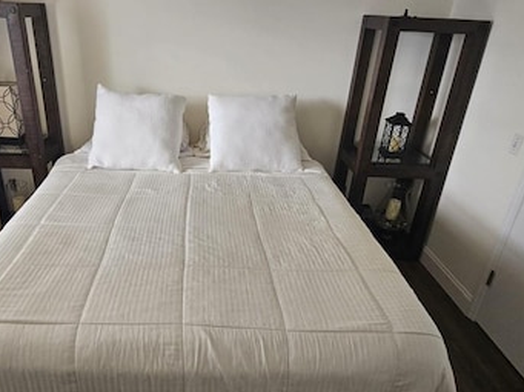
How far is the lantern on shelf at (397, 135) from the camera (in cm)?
261.3
